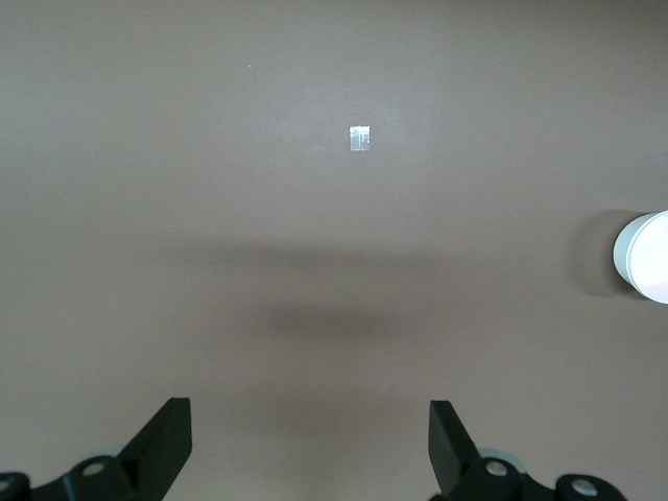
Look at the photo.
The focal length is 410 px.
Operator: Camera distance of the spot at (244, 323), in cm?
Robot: approx. 56.4 centimeters
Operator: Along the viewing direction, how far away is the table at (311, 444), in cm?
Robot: approx. 60.2 centimeters
